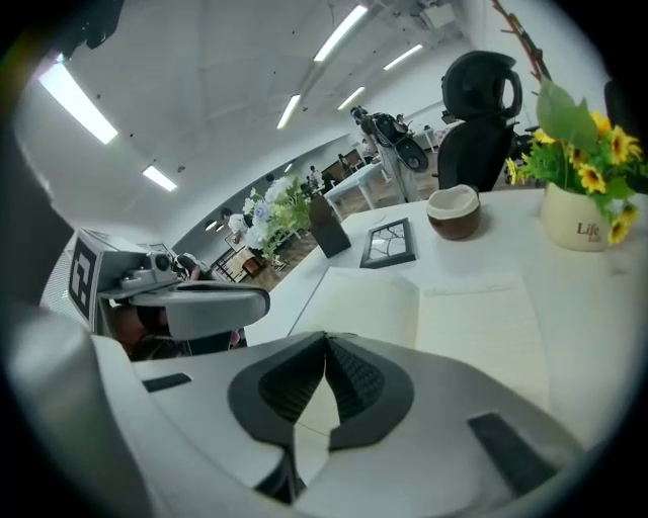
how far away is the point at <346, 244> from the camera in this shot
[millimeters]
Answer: 427 mm
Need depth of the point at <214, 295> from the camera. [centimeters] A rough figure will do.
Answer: 9 cm
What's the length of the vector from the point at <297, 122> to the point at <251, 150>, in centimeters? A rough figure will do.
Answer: 168 cm
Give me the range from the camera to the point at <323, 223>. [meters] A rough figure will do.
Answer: 0.41 m
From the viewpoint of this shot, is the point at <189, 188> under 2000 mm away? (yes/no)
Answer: no
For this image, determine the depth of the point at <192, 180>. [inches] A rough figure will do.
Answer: 119 in
